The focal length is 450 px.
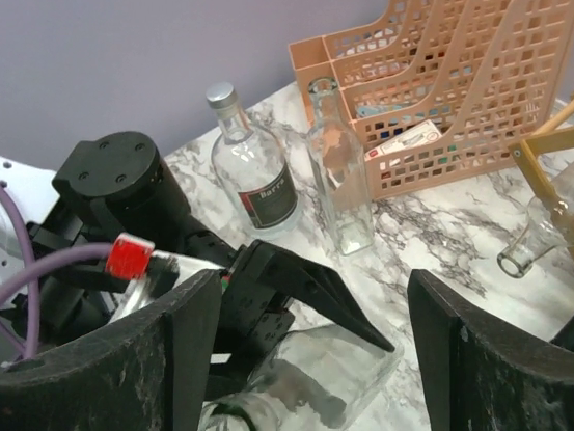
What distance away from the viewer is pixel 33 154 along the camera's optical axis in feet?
2.46

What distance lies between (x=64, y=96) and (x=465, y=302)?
2.476ft

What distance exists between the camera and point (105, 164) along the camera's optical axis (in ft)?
0.99

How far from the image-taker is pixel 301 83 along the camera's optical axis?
77.3cm

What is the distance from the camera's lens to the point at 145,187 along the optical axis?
0.961 ft

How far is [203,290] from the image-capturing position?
0.13m

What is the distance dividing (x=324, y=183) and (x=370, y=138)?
0.671 feet

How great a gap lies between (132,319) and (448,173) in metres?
0.60

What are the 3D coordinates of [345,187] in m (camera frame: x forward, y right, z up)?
(0.507, 0.067, 0.032)

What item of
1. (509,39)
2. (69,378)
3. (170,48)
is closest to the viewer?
(69,378)

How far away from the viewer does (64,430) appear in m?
0.07

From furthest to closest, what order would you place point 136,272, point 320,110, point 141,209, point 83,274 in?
point 320,110, point 83,274, point 141,209, point 136,272

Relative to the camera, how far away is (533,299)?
514 mm

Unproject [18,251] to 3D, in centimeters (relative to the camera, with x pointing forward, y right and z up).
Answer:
(36.0, -20.2, -2.8)

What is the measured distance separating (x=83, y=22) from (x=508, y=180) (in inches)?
25.80

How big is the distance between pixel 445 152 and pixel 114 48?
0.52 m

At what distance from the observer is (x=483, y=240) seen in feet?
1.90

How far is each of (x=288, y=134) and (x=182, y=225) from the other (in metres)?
0.49

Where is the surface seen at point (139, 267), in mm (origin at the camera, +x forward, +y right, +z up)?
(231, -72, -26)

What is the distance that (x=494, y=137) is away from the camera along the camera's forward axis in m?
0.59

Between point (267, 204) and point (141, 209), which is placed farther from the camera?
point (267, 204)

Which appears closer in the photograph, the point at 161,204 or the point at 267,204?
the point at 161,204

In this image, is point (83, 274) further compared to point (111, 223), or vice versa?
point (83, 274)
